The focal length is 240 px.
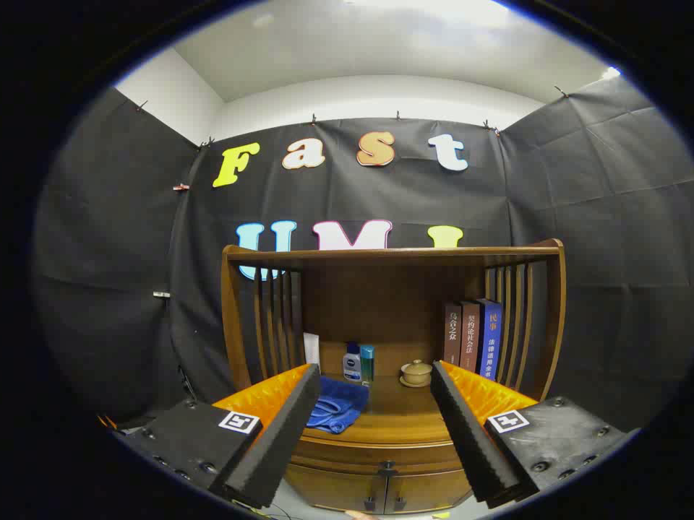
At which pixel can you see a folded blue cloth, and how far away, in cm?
(336, 408), 36.4 cm

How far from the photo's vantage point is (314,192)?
1.080 meters

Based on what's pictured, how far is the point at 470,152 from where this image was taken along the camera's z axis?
1018mm

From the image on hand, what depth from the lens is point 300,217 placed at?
106.9cm

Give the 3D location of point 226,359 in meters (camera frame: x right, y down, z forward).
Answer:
(-0.683, 0.604, 1.069)

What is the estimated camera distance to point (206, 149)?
3.978 feet

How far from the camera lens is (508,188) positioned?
96.4cm

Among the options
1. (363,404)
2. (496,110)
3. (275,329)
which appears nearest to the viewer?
(363,404)

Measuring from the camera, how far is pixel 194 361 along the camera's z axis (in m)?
1.026

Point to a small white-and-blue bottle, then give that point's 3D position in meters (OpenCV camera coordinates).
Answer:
(351, 363), at (0.005, 0.322, 0.587)

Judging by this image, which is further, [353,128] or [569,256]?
[353,128]

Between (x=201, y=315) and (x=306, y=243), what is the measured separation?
732 millimetres

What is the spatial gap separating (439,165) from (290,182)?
0.743m

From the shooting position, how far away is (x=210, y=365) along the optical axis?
3.457 ft

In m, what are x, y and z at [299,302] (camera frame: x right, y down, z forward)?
(-0.140, 0.141, 0.671)

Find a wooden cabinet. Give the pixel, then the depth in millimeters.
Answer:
(387, 289), 652 millimeters

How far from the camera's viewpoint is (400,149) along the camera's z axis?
1.064m

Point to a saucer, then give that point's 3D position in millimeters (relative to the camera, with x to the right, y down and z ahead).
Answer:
[416,383], at (166, 363, 506)

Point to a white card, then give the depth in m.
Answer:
[311, 350], 0.590 m

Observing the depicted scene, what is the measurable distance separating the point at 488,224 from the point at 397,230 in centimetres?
43.5

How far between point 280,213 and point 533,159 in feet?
4.340

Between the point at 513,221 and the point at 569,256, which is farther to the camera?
the point at 513,221

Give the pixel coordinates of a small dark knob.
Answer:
[387, 465]
